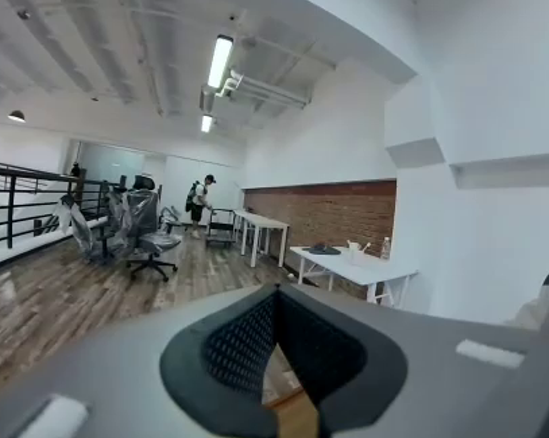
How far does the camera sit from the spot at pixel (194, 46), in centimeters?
240.1

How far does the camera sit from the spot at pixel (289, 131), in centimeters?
342.0

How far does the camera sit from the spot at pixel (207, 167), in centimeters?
524.6

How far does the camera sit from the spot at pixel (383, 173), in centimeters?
164.0

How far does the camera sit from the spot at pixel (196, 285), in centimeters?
235.9

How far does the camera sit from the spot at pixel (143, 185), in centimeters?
234.8

